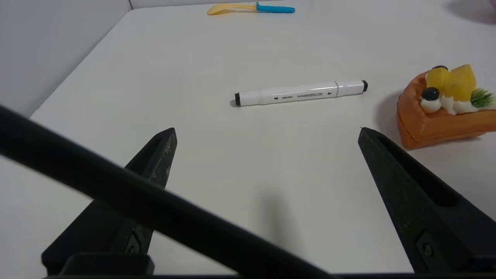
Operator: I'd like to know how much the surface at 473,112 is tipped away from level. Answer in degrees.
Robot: 60 degrees
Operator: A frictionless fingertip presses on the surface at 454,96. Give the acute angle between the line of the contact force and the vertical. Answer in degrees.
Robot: 44 degrees
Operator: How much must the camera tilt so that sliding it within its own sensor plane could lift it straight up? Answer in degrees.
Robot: 45 degrees
